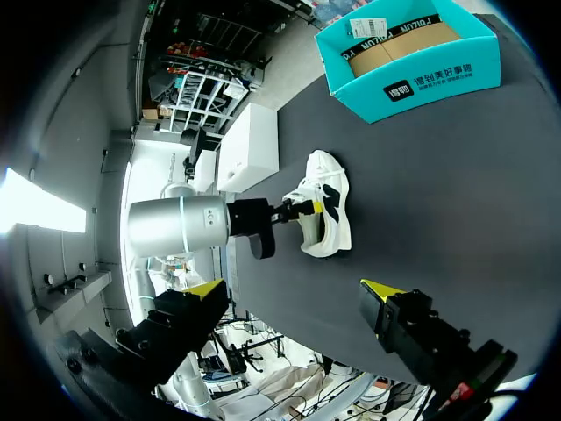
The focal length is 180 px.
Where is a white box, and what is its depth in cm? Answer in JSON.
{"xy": [248, 160], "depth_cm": 62.2}
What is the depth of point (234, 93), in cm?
285.4
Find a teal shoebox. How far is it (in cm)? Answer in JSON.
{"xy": [372, 96], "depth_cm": 30.0}
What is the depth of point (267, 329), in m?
2.08
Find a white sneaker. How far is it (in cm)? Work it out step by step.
Position in the image: (324, 186)
Opposite edges: (306, 162), (336, 252)
Size in pixels = √((336 − 306)² + (252 − 162)²) = 95 px
Actual size ≈ 25.3 cm
Distance = focal length × actual size ÷ size in pixels = 180 × 25.3 ÷ 95 = 47.9 cm
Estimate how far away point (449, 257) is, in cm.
25.7
